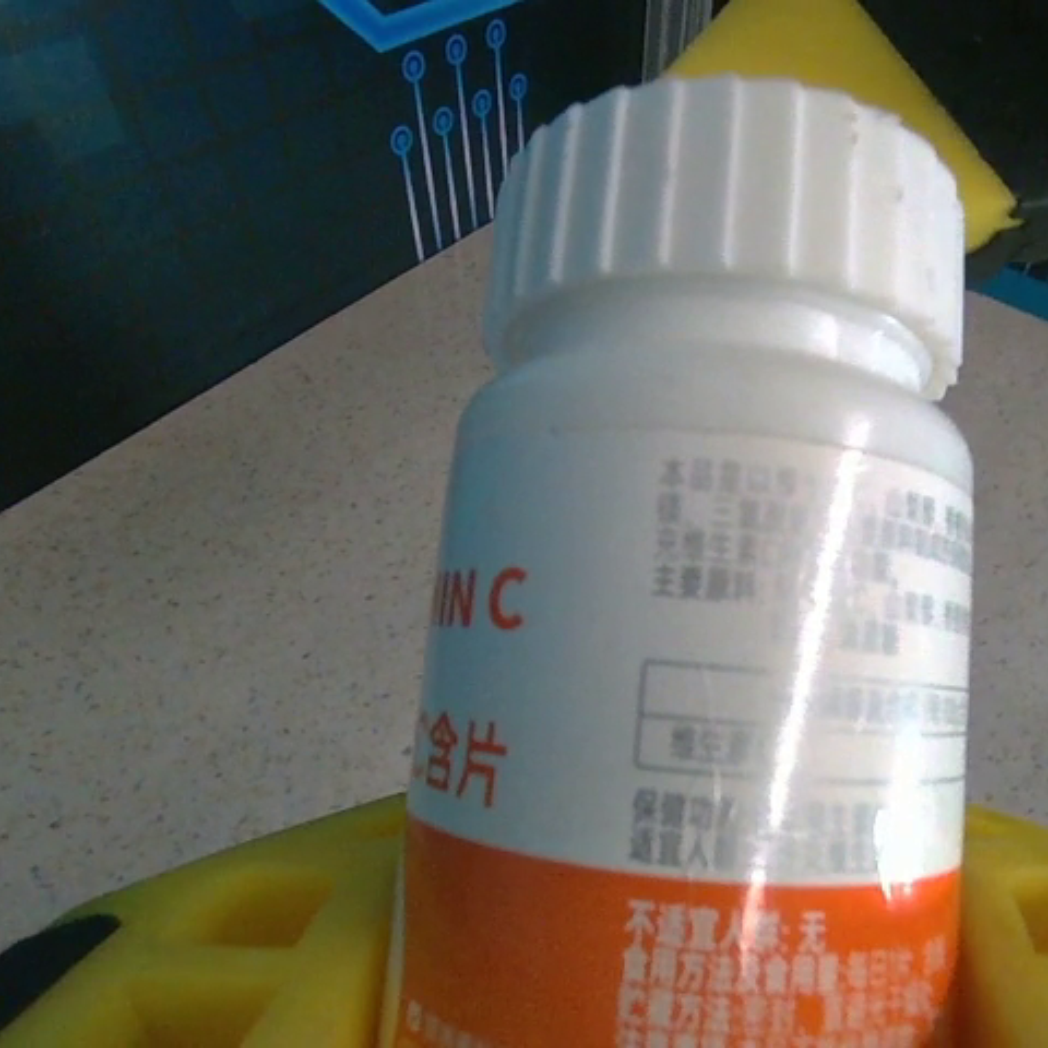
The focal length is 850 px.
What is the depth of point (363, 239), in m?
0.540
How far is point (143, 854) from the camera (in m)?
0.323
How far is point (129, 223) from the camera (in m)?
0.413
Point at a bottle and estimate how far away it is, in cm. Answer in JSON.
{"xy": [695, 658], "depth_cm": 5.0}
